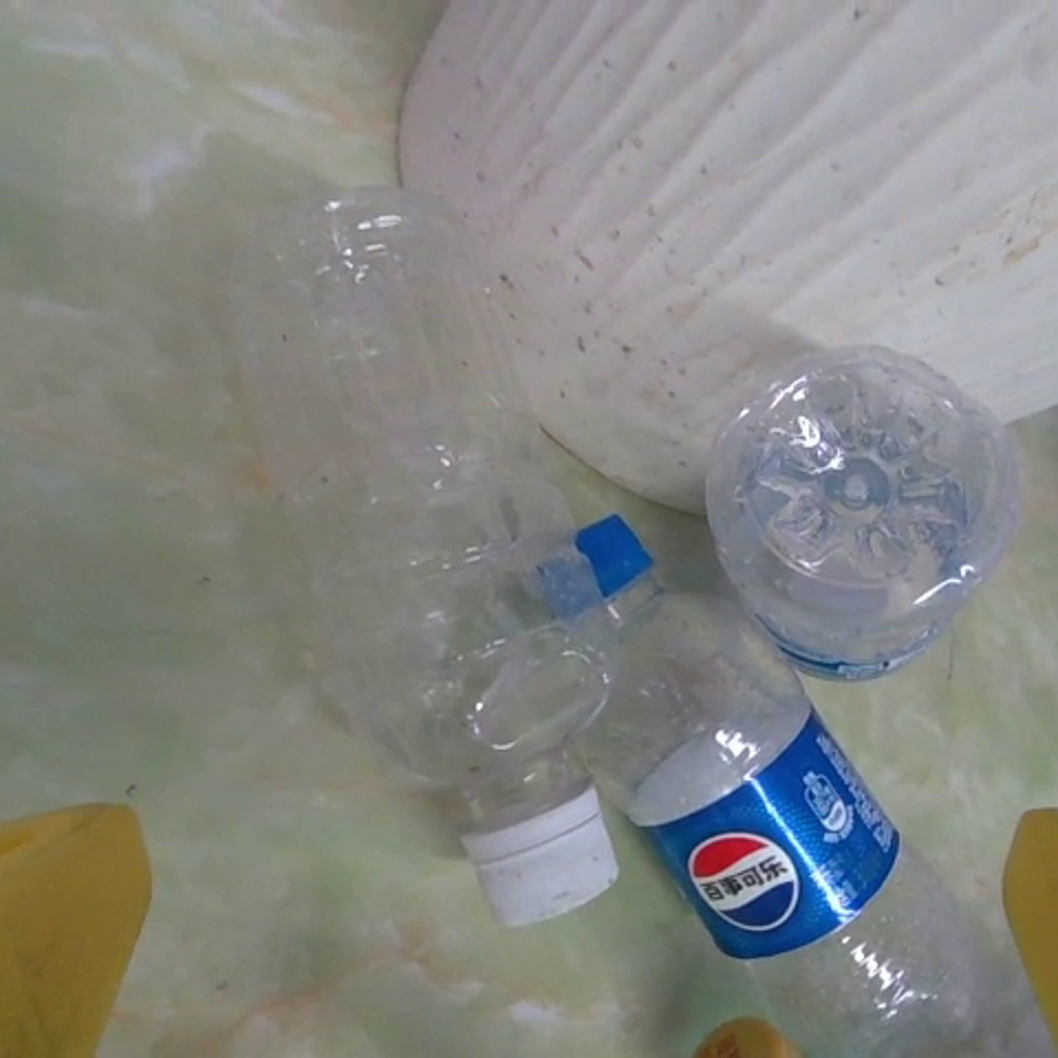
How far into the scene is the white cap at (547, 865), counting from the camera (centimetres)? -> Roughly 17.9 cm.
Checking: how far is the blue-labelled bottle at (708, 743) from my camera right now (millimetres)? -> Roughly 207 mm.
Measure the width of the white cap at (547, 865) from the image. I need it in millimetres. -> Roughly 20 mm.
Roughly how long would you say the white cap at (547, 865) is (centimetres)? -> Roughly 2.8 cm.
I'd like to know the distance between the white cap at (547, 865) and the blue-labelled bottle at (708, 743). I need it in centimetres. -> Roughly 5.1 cm.
